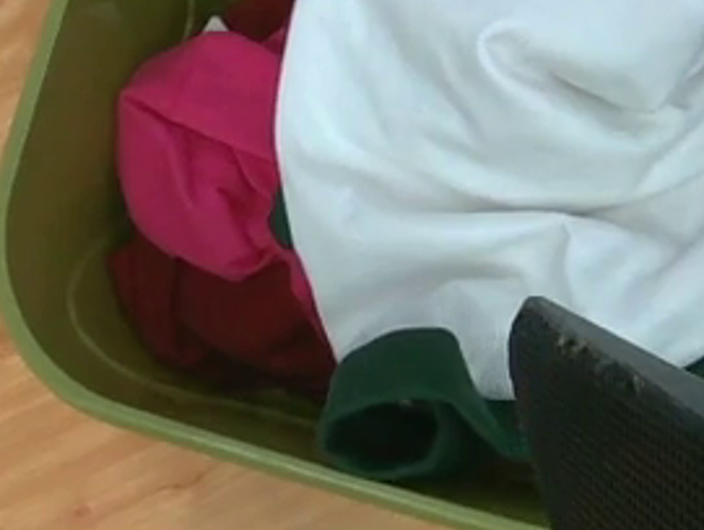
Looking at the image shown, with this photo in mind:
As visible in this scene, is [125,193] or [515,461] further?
[125,193]

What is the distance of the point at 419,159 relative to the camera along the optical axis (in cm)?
35.7

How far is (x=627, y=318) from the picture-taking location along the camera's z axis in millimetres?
334

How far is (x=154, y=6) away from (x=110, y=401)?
184 millimetres

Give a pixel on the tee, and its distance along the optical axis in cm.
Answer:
(541, 115), 32.0 cm

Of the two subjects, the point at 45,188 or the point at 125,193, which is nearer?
the point at 45,188

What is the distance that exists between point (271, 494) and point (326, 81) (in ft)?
0.73

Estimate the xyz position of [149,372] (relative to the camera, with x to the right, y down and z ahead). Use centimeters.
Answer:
(-8.5, 4.5, 42.0)

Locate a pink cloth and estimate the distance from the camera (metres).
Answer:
[206, 141], 0.419 metres

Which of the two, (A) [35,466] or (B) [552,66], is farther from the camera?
(A) [35,466]

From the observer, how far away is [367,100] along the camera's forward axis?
0.36 m

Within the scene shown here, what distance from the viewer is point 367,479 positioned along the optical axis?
32.7 centimetres

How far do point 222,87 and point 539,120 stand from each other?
0.15m

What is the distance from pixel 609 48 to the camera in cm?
30.3

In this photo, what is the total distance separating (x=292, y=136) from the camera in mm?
379

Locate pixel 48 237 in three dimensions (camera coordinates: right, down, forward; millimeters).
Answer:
(-120, -11, 388)

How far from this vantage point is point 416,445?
1.099 ft

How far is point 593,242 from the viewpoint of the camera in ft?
1.10

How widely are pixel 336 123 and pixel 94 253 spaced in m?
0.13
